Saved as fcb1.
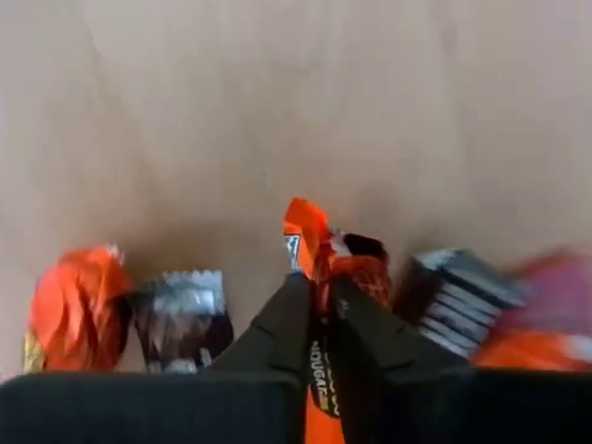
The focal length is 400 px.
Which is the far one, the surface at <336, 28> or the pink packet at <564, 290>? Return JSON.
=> {"answer": "pink packet at <564, 290>"}
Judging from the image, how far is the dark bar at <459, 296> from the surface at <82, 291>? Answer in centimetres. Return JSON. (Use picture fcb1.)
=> {"answer_cm": 11.0}
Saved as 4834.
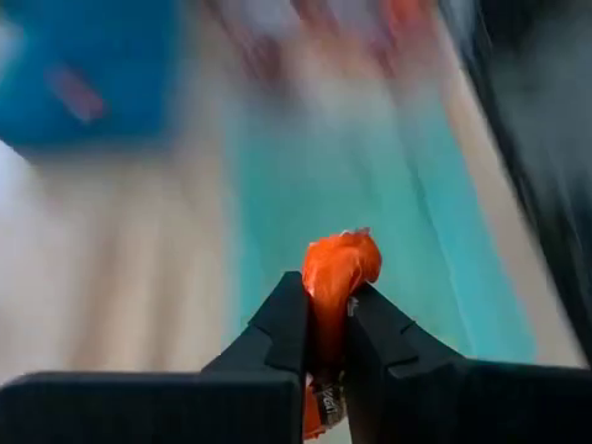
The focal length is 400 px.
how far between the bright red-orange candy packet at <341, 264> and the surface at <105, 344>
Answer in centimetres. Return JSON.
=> {"answer_cm": 29.8}
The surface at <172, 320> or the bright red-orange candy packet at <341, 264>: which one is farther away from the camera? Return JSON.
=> {"answer": "surface at <172, 320>"}
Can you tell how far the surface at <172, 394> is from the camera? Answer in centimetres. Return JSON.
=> {"answer_cm": 3.4}
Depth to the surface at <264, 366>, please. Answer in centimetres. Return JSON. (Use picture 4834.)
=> {"answer_cm": 6.0}
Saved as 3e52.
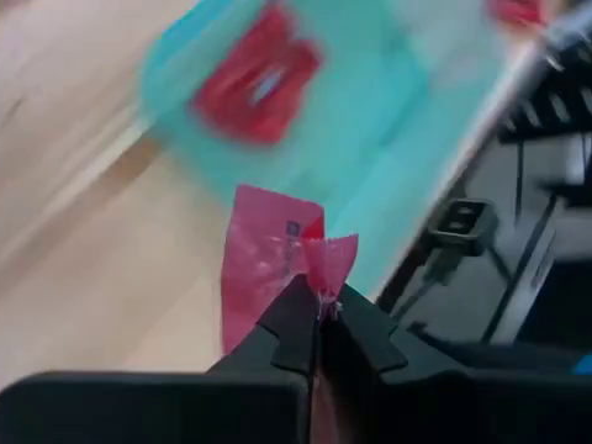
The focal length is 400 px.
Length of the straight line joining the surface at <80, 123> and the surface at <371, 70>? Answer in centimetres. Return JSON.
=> {"answer_cm": 22.9}
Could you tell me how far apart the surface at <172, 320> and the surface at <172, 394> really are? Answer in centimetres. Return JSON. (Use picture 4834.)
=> {"answer_cm": 32.4}
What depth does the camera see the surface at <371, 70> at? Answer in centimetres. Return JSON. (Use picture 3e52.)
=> {"answer_cm": 33.5}
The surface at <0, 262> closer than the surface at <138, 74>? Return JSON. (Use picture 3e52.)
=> {"answer": true}
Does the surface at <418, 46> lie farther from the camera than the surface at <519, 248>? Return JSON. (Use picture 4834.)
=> {"answer": true}
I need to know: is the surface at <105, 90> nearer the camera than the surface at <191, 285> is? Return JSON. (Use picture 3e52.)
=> {"answer": true}
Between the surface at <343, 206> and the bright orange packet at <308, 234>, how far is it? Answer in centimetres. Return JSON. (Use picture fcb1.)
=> {"answer_cm": 3.1}
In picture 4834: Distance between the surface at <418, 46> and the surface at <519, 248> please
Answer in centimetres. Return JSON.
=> {"answer_cm": 32.9}
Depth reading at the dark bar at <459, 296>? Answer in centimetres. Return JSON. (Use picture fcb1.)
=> {"answer_cm": 12.7}
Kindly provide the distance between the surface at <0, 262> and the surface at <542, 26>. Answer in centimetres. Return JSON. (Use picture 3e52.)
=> {"answer_cm": 59.0}
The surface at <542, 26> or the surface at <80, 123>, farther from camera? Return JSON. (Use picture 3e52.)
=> {"answer": "surface at <542, 26>"}
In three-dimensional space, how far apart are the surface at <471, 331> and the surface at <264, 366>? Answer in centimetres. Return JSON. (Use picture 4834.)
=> {"answer_cm": 31.6}
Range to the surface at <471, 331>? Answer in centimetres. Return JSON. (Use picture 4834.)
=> {"answer_cm": 33.0}
